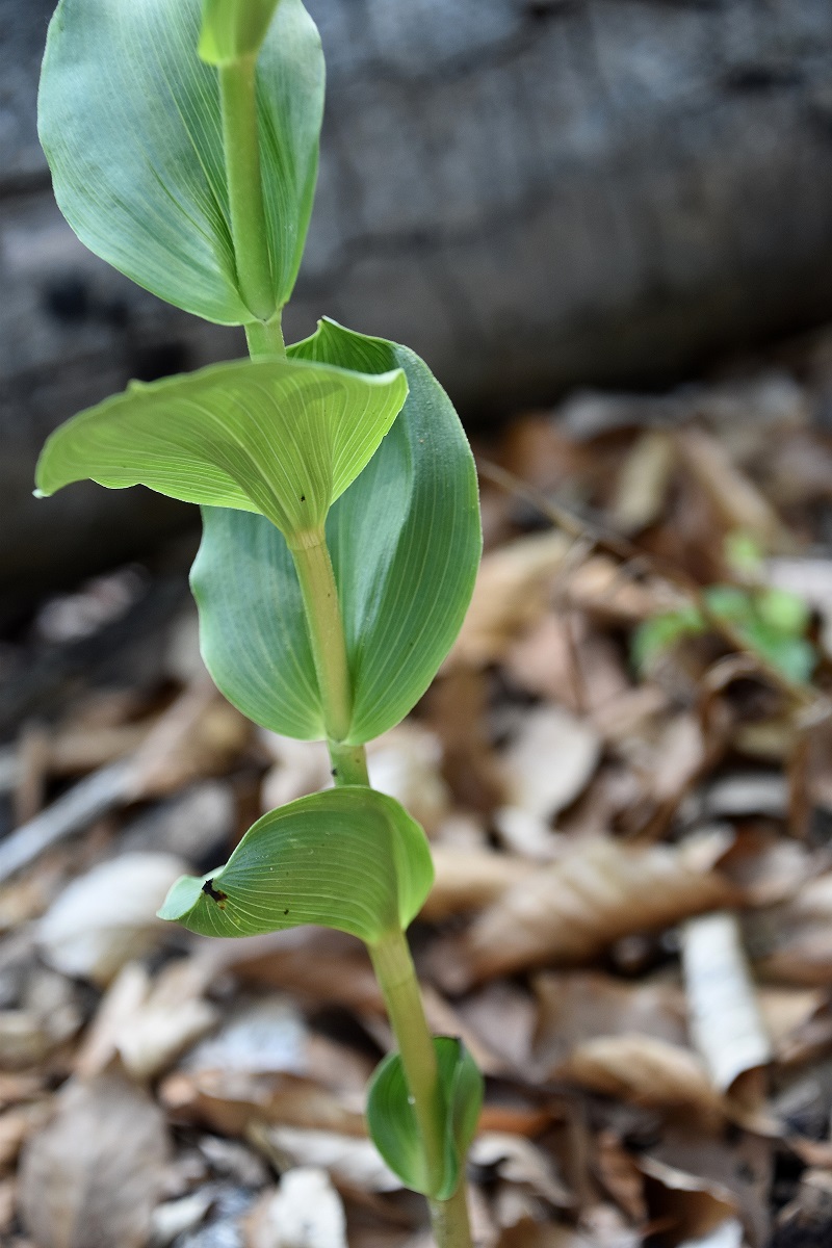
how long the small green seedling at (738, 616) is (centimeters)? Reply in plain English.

4.6 cm.

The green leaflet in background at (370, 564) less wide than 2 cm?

No

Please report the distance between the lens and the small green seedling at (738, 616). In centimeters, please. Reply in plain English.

It's 48.4 cm away.

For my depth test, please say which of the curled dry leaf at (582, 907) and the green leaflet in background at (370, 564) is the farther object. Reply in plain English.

The curled dry leaf, it's more distant.

